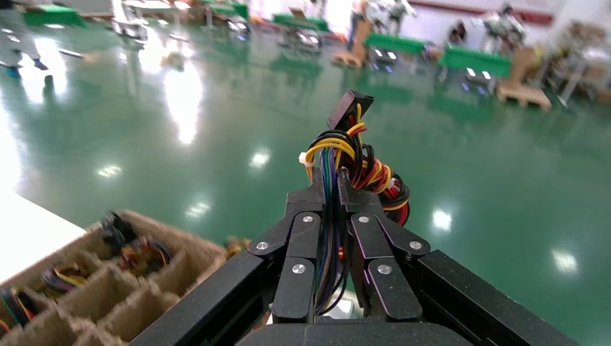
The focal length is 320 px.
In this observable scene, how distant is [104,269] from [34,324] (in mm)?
111

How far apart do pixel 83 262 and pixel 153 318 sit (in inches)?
6.78

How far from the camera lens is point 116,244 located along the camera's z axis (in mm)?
553

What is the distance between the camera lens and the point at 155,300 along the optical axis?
0.518 meters

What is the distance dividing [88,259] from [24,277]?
0.284 feet

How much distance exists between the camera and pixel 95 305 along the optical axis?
0.519 m

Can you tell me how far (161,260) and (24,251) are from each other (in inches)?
21.42

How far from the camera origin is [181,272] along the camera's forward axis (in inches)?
22.92

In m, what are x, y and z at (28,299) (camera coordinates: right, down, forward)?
(-0.425, 0.187, 0.474)

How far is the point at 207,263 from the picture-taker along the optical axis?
582 mm

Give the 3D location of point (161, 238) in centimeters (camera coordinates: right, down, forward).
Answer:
(-28.0, 11.9, 59.8)

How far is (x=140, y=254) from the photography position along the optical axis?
567 millimetres

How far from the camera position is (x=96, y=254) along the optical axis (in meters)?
0.589

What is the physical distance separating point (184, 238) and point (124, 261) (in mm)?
106

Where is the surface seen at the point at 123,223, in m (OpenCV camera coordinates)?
(-0.359, 0.092, 0.608)

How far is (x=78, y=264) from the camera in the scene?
0.559m

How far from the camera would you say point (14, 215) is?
0.931 m
